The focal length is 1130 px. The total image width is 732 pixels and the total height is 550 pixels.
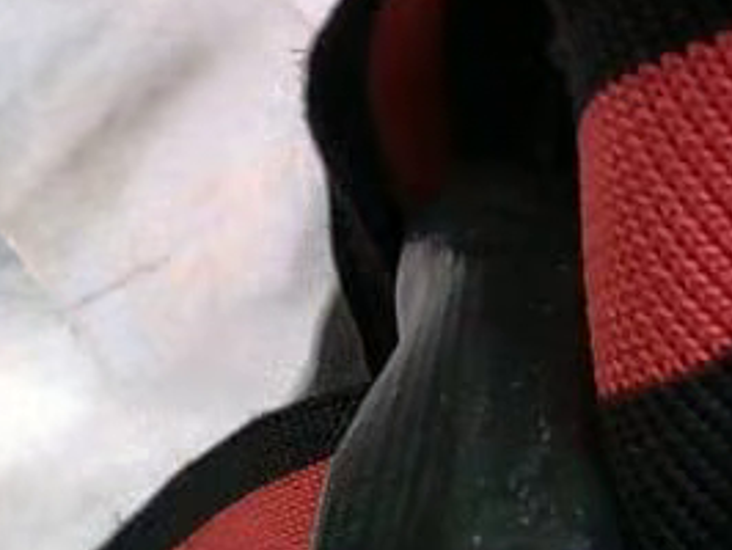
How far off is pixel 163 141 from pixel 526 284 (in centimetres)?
96.2

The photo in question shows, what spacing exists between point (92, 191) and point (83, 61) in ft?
0.443

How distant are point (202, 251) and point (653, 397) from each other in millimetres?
912

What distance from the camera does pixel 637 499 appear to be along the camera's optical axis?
0.211 ft

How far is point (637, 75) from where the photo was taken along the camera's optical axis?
0.192 ft

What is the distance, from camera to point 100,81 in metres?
1.027

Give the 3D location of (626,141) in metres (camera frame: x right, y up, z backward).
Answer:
(0.014, 0.007, -0.059)

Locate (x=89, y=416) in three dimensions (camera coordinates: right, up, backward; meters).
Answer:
(-0.205, -0.103, -0.898)

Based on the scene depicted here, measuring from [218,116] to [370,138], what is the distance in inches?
36.83

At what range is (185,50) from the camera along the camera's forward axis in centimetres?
104.7

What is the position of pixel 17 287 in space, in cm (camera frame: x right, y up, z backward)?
(-27.3, -0.6, -94.0)

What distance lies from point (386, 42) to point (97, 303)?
34.19 inches

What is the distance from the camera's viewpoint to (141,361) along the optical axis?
91.8 centimetres

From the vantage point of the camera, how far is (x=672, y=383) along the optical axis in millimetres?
63

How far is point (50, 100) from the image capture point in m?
1.016

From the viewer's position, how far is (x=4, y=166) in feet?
3.237

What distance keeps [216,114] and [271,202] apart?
102 mm

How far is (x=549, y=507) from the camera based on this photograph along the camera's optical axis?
0.062 metres
